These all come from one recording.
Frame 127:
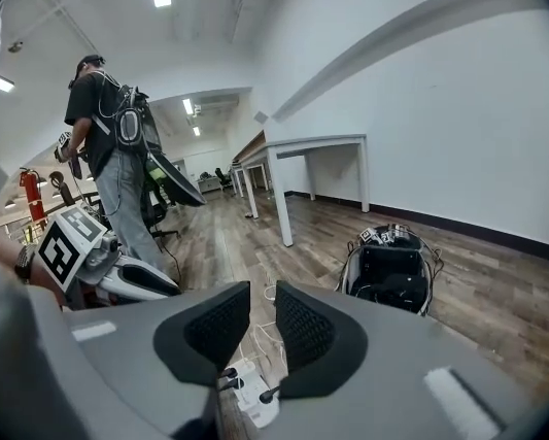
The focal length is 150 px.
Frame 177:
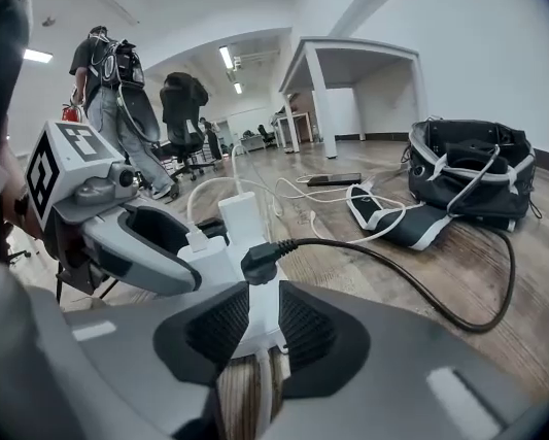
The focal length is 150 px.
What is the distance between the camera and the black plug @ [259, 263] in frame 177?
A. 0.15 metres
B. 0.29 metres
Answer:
A
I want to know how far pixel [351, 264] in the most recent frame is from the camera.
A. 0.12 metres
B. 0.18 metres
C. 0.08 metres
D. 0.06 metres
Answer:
B
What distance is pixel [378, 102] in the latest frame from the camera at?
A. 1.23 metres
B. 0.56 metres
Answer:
A
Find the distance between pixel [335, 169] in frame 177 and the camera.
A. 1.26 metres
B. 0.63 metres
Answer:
B
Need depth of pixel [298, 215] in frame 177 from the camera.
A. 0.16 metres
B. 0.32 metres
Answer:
B
